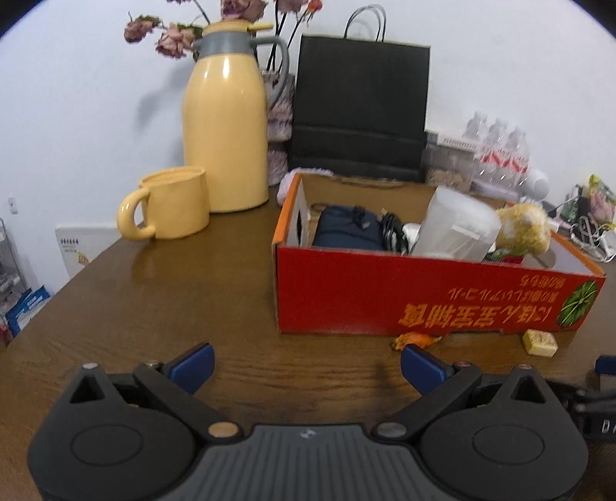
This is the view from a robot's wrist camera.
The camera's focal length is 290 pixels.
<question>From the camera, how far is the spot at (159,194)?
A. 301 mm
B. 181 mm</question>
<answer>A. 301 mm</answer>
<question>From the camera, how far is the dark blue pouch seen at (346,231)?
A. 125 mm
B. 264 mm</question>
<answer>B. 264 mm</answer>
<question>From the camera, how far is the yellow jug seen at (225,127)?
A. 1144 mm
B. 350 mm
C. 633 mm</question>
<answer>B. 350 mm</answer>
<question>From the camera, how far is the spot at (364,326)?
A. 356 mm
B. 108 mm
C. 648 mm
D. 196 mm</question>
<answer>D. 196 mm</answer>
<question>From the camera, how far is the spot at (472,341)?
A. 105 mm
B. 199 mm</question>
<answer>B. 199 mm</answer>
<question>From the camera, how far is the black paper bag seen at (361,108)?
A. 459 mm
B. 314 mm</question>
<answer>A. 459 mm</answer>
